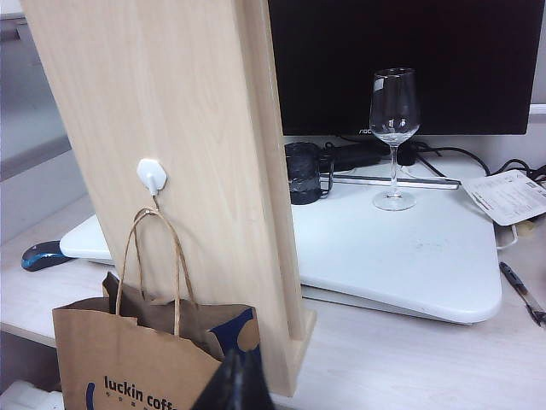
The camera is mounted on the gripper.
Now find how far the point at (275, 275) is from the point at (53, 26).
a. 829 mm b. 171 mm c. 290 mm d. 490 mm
c
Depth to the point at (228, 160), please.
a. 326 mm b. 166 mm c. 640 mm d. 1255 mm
a
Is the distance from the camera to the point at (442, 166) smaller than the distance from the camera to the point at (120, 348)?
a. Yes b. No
b
